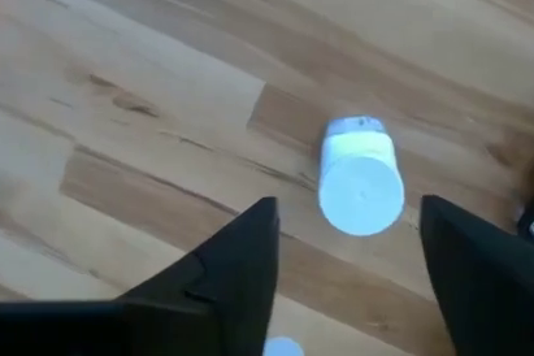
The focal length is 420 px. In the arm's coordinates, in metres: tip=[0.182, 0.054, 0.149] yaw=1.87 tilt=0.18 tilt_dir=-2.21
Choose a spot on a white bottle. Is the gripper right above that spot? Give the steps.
White bottle: pixel (357, 177)
Where the gripper would land: (361, 137)
Offset right in the image ≈ -0.001 m
Offset up in the image ≈ -0.014 m
Image right, in the arm's axes = (cos(yaw), sin(yaw)) = (cos(1.87), sin(1.87)) = (-0.295, 0.956)
Image up, in the arm's axes = (-sin(yaw), cos(yaw)) = (-0.956, -0.295)
Move = offset right × image right + offset up × image up = -0.001 × (-0.295, 0.956) + (-0.014) × (-0.956, -0.295) = (0.014, 0.003) m
Goal = tip + move = (0.182, 0.054) + (0.014, 0.003) = (0.196, 0.057) m
Distance to move = √(0.014² + 0.003²) = 0.014 m
Lined up (within 0.02 m)? 0.014 < 0.02, so yes
